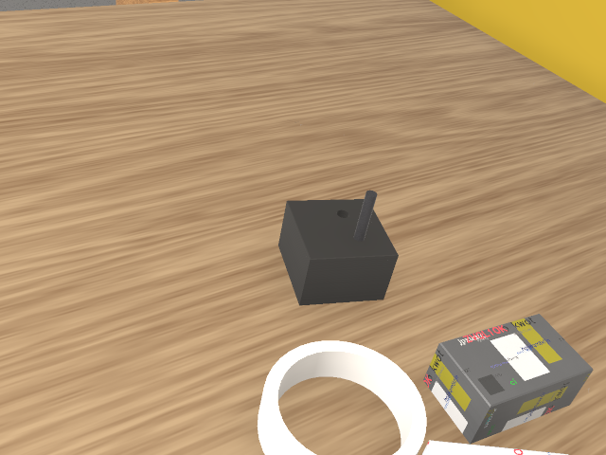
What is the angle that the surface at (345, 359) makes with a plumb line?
Approx. 0 deg.
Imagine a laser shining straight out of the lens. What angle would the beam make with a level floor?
Approx. 37 deg.
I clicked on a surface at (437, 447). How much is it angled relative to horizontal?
Approx. 1 deg.
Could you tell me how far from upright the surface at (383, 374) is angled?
Approx. 1 deg.
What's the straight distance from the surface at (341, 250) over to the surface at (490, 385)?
Approx. 12.8 centimeters.
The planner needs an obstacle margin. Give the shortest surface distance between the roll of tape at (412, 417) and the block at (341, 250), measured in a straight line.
Approx. 5.3 centimeters.
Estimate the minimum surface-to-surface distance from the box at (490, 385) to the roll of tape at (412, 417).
Approx. 2.4 centimeters.
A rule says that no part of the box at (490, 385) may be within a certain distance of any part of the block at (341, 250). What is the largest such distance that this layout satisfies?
Approx. 7.2 centimeters.
